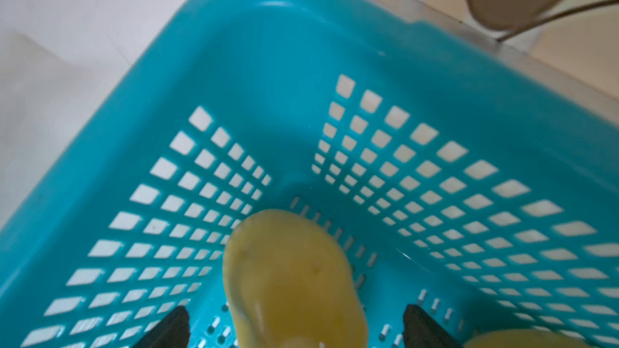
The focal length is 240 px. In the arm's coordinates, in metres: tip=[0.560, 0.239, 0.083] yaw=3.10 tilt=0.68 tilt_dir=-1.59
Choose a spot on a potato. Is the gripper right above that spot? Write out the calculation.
Potato: pixel (289, 272)
Going straight down, the gripper lands at: (294, 311)
Gap right in the image ≈ -0.003 m
Gap up in the image ≈ 0.016 m
Image right, in the arm's axes = (cos(yaw), sin(yaw)) = (cos(3.10), sin(3.10)) = (-0.999, 0.042)
Image up, in the arm's axes = (-sin(yaw), cos(yaw)) = (-0.042, -0.999)
Move = gap right × image right + gap up × image up = -0.003 × (-0.999, 0.042) + 0.016 × (-0.042, -0.999) = (0.002, -0.016) m
New position = tip + move = (0.560, 0.239) + (0.002, -0.016) = (0.562, 0.223) m
Distance to move = √(0.002² + (-0.016)²) = 0.016 m
Lined up (within 0.02 m)? 0.016 < 0.02, so yes
